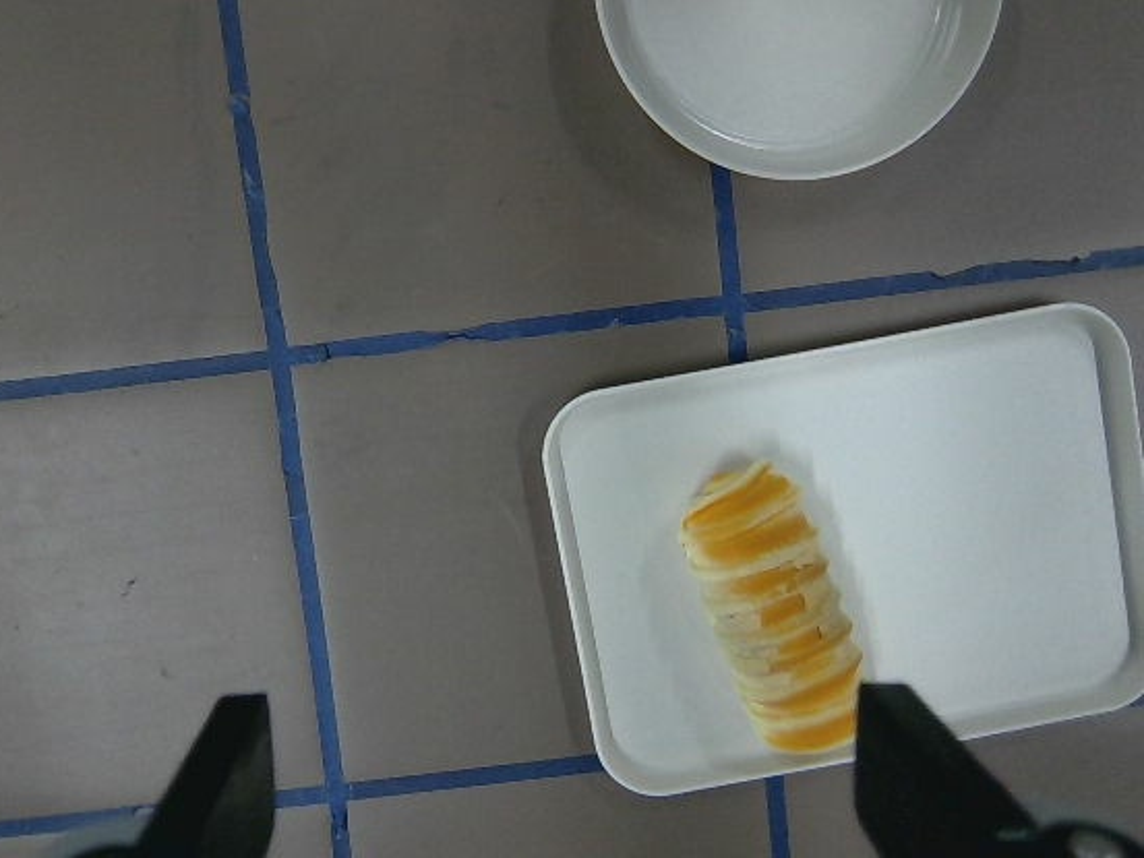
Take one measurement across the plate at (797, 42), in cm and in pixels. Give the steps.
True size ~ 19.5 cm
Edge pixels: (600, 22), (996, 22)
Size in the image = 996 - 600 = 396 px
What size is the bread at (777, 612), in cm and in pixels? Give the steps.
True size ~ 14.6 cm
Edge pixels: (724, 473), (830, 747)
Size in the image = sqrt((830 - 724)**2 + (747 - 473)**2) = 294 px
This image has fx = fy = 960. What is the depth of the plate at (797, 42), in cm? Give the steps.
Distance from the camera = focal length * true size / size in the image = 960 * 19.5 / 396 = 47.3 cm
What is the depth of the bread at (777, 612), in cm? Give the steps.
Distance from the camera = focal length * true size / size in the image = 960 * 14.6 / 294 = 47.7 cm
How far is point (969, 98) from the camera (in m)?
0.487
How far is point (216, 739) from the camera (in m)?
0.129
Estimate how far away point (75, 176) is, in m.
0.489
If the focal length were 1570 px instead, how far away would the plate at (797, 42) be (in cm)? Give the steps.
Distance from the camera = focal length * true size / size in the image = 1570 * 19.5 / 396 = 77.3 cm
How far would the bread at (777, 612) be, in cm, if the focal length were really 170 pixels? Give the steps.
Distance from the camera = focal length * true size / size in the image = 170 * 14.6 / 294 = 8.4 cm
